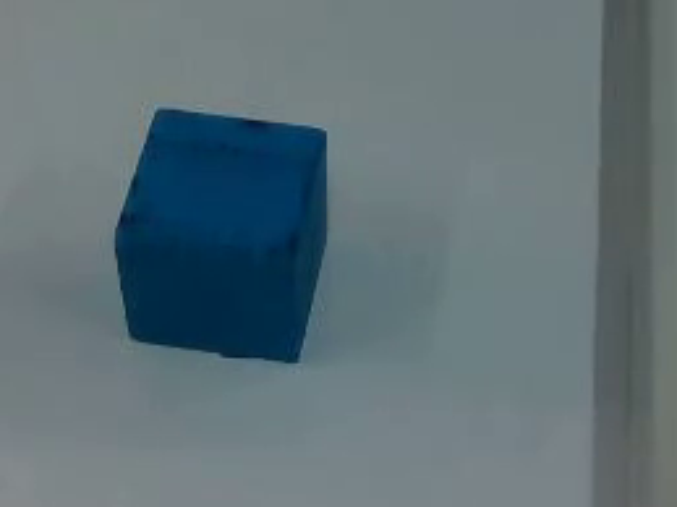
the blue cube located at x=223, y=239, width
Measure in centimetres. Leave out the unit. 5.8
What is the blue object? A cube-shaped block
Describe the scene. A single blue cube with some dark marks along its edges sits on a plain, pale grey surface. A darker grey vertical strip runs along the right side of the view. The lighting is dim, and nothing else is on the surface.
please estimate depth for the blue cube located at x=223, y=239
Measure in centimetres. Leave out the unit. 41.7
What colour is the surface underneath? Pale grey
